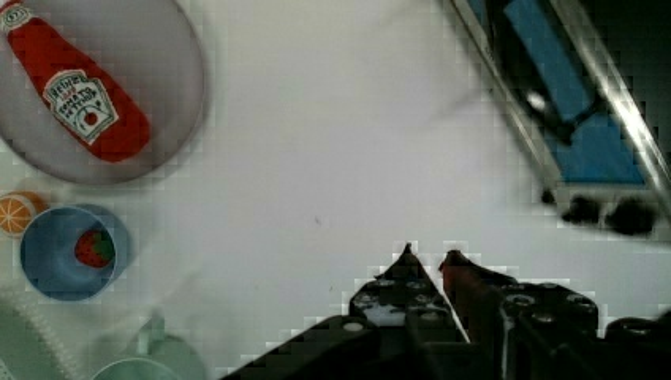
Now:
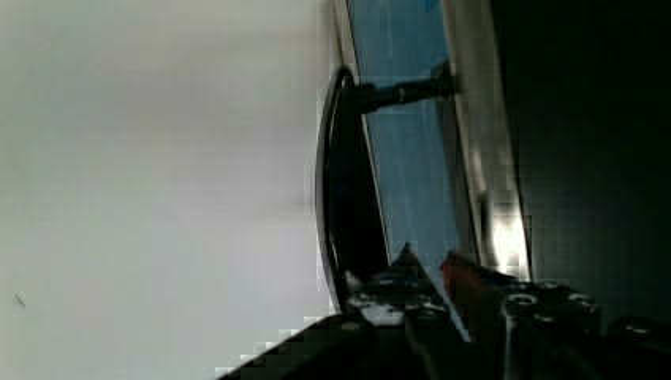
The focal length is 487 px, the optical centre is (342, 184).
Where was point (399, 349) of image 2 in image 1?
on the gripper
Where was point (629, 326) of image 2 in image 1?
on the gripper
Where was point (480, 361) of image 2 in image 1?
on the gripper
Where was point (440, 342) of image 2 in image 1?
on the gripper
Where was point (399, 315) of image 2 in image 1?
on the gripper
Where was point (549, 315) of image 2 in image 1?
on the gripper
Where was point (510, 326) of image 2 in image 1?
on the gripper
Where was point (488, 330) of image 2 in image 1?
on the gripper
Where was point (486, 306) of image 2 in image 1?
on the gripper
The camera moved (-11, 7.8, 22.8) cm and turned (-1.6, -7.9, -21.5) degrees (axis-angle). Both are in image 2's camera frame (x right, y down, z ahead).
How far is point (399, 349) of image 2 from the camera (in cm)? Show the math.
Match in image 1: it moves with the camera, so can't triangulate
Depth by eye ≈ 10.6 cm
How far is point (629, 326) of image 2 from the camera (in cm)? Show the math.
Match in image 1: it moves with the camera, so can't triangulate
Depth by eye ≈ 10.8 cm
